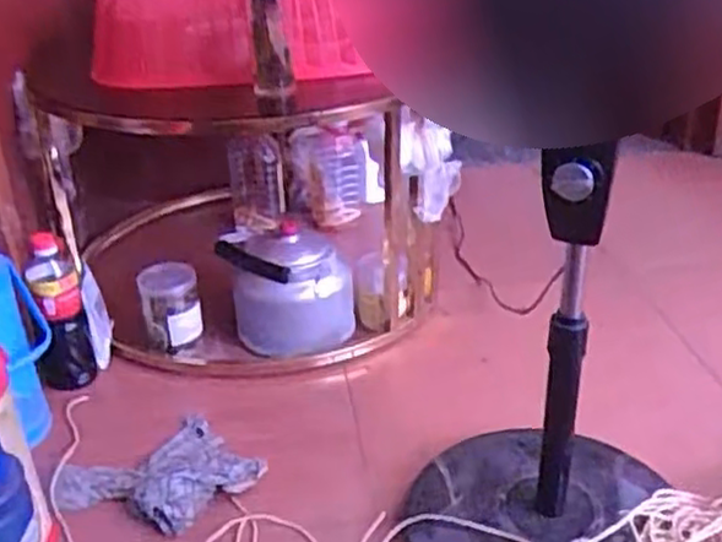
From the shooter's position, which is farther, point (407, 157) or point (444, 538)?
point (407, 157)

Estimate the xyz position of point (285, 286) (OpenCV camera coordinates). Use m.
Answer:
(-0.121, 0.024, 1.318)

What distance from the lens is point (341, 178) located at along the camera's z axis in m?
1.841

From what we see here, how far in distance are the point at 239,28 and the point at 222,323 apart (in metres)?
0.489

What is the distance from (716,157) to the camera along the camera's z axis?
191.9 cm

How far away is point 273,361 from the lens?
1388 millimetres

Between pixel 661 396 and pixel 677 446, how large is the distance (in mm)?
84

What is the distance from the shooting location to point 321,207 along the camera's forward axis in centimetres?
178.3

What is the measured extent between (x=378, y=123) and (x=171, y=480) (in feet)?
1.889

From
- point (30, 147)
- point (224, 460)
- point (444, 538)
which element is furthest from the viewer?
point (30, 147)

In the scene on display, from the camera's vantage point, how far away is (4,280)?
1155 millimetres

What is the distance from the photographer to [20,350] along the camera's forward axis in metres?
1.146

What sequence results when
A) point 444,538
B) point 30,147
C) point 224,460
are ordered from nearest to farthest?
point 444,538 → point 224,460 → point 30,147

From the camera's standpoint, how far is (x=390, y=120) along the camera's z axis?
1.204m

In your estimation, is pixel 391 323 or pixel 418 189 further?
pixel 391 323

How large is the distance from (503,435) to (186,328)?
1.798ft

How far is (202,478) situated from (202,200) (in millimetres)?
889

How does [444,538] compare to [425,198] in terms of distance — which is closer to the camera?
[444,538]

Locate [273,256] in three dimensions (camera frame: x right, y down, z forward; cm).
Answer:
(-14.4, -2.3, 137.6)

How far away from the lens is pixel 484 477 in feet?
3.797

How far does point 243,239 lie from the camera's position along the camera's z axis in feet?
4.620

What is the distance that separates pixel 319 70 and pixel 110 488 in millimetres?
670

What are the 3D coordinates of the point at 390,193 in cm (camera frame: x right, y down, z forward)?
(5.0, -13.1, 139.9)
